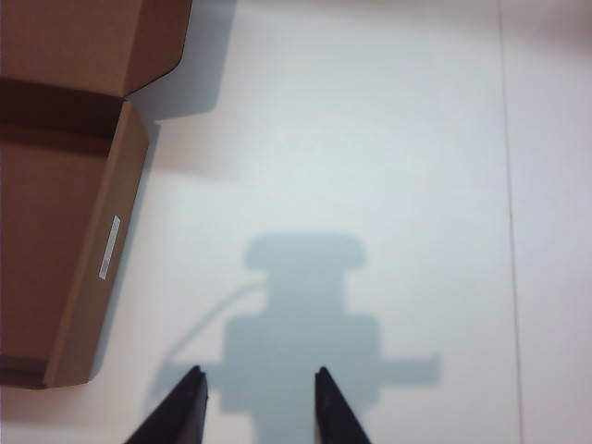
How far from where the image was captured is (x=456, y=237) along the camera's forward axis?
0.352m

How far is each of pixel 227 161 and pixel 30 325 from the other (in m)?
0.185

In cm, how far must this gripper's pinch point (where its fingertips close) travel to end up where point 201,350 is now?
22.5

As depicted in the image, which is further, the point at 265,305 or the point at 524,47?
the point at 524,47

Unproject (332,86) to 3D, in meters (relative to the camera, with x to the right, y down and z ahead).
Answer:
(0.028, -0.121, 0.381)

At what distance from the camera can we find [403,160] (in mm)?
367

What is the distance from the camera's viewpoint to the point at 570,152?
38.9cm

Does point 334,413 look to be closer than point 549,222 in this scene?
Yes

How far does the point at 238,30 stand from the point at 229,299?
0.243m

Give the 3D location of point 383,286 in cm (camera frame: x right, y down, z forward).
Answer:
(6.5, 5.2, 33.3)

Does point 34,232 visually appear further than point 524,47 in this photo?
No

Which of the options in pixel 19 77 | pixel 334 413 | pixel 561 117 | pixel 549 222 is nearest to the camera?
pixel 334 413

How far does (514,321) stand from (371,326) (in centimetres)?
11.7

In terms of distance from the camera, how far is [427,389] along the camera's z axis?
314 millimetres

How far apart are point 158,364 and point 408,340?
18.5cm

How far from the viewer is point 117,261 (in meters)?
0.307

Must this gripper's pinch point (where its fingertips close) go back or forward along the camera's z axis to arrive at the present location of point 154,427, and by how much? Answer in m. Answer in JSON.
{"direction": "back", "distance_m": 0.019}

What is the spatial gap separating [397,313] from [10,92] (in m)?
0.325

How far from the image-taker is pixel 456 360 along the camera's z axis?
12.71 inches

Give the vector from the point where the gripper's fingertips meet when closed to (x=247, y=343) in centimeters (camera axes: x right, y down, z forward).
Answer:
(-3.1, 5.3, 21.3)

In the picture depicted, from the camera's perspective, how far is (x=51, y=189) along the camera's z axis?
32.6cm

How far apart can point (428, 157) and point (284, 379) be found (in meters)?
0.221

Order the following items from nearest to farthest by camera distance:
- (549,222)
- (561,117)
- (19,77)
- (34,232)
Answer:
(19,77)
(34,232)
(549,222)
(561,117)

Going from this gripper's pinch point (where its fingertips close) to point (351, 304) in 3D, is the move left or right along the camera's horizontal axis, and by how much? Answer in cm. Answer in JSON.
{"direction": "right", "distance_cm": 4.8}

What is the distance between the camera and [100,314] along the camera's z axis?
0.957 feet

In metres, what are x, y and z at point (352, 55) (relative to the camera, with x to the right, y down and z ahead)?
(0.048, -0.154, 0.393)

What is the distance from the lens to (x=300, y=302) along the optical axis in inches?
12.67
